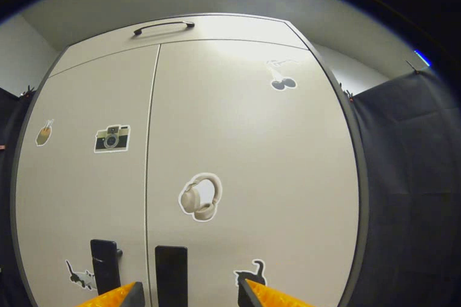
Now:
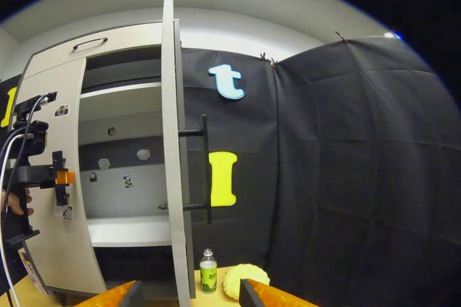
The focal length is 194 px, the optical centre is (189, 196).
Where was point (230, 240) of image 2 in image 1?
hidden
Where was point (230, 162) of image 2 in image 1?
hidden
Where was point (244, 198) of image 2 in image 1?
hidden
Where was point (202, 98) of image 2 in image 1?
hidden
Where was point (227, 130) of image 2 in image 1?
hidden
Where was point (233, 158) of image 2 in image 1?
hidden
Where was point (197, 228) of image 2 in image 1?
hidden
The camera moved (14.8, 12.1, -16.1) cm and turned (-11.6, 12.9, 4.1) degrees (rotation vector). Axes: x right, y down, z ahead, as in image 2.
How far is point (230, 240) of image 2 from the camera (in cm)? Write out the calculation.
Match in image 1: hidden, so can't triangulate
Depth: about 91.3 cm
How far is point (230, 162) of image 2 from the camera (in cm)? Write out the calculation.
Match in image 1: hidden, so can't triangulate
Depth: about 82.7 cm
